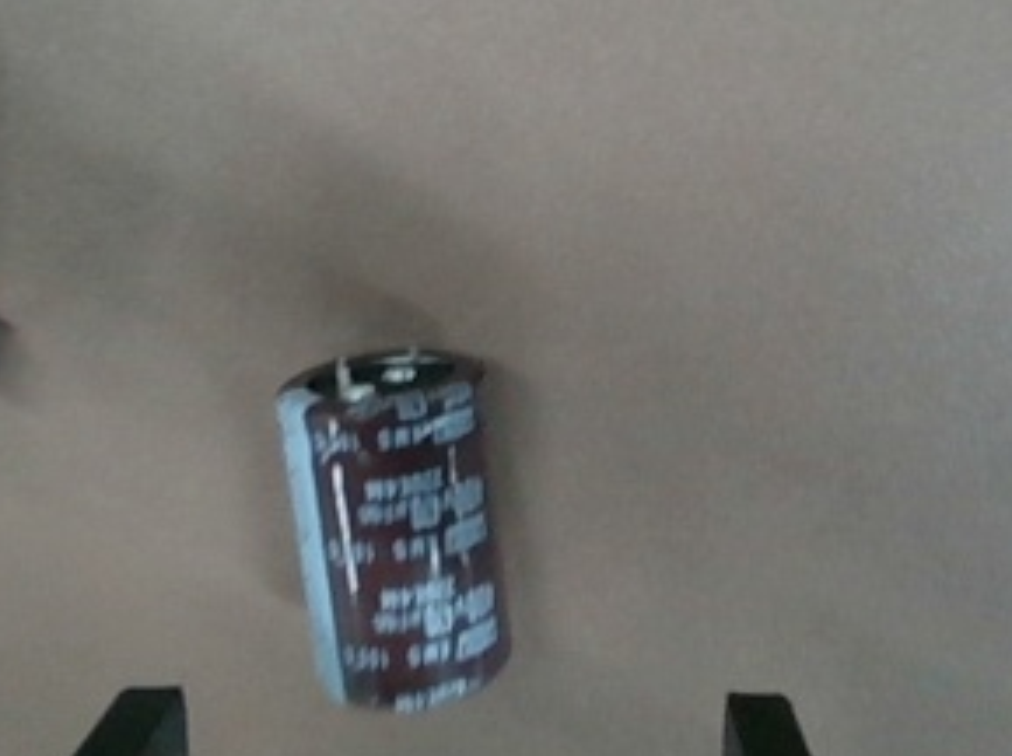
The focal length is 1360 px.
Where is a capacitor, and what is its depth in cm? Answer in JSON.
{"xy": [379, 428], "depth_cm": 18.3}
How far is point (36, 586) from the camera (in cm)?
21.7
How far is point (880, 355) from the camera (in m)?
0.21
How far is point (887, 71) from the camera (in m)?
0.20
